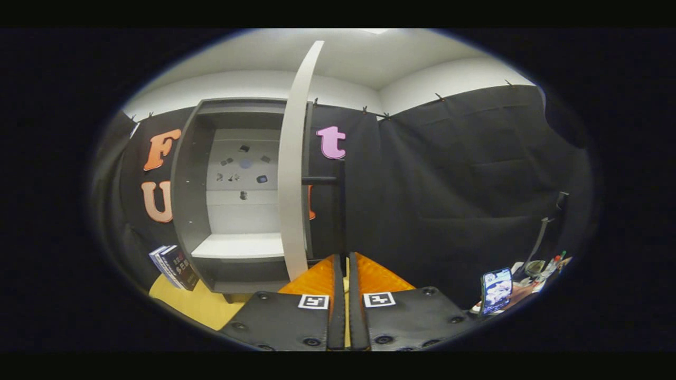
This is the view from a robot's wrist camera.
(1) From where this photo was taken, how far away is pixel (264,255)? Give it in inches. Tell me briefly.
Solution: Depth: 19.0 inches.
(2) From where this photo was taken, how far away is pixel (384,241)? Give it in inches. Tell me briefly.
Solution: Depth: 44.4 inches.
(3) From where this photo was taken, how far away is pixel (425,234)? Give it in inches. Tell me briefly.
Solution: Depth: 35.3 inches.
(4) From where this photo was taken, how far away is pixel (342,111)? Give it in inches. Tell me briefly.
Solution: Depth: 40.3 inches.
(5) From where this photo was taken, how far away is pixel (388,126)? Give it in inches. Tell me briefly.
Solution: Depth: 43.7 inches.
